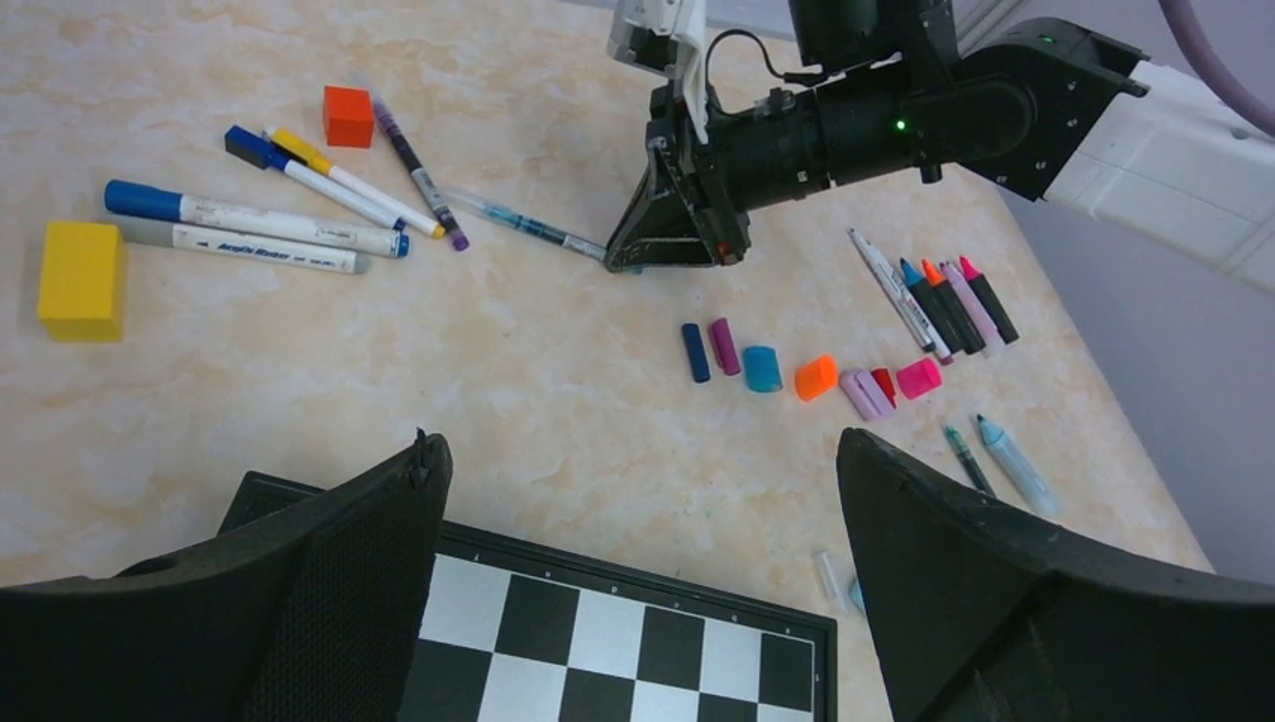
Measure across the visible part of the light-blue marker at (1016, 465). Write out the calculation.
Real size ~ 10.8 cm
Endpoints: (978, 415), (1055, 517)
Apparent size = sqrt((1055 - 978)**2 + (517 - 415)**2) = 128 px
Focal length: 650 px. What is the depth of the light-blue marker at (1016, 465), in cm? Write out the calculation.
Distance from the camera = focal length * real size / apparent size = 650 * 10.8 / 128 = 54.8 cm
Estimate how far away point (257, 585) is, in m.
0.07
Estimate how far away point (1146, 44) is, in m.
0.69
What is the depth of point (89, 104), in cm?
34.4
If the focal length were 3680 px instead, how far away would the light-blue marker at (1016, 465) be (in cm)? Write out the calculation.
Distance from the camera = focal length * real size / apparent size = 3680 * 10.8 / 128 = 310.5 cm
